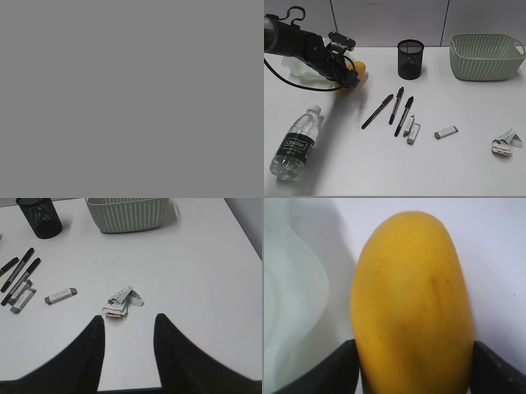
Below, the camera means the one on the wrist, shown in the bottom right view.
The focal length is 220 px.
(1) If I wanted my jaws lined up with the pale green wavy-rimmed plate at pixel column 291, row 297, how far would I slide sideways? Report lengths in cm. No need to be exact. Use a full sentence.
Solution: Laterally, the pale green wavy-rimmed plate at pixel column 291, row 297 lies away from the gripper tips by 9 cm to the left.
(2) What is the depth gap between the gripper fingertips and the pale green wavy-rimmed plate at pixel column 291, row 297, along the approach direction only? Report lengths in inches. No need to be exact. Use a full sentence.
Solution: Only counting the approach direction, the pale green wavy-rimmed plate at pixel column 291, row 297 is forward of the fingertip plane by 2 in.
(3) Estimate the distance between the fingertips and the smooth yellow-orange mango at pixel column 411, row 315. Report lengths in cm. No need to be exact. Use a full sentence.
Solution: Right now, the smooth yellow-orange mango at pixel column 411, row 315 is 4 cm from the gripper tips.
